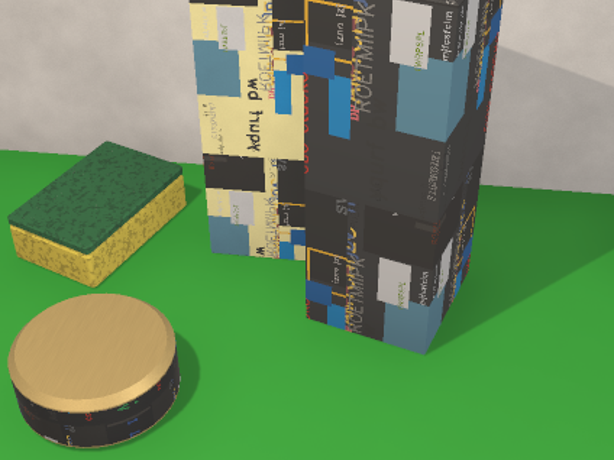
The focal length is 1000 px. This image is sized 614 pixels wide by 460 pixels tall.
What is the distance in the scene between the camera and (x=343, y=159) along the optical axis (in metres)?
0.492

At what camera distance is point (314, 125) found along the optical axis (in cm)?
48.7

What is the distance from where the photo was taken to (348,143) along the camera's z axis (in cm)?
48.5

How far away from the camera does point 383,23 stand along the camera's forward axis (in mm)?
439

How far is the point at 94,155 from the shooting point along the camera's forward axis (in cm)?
64.5
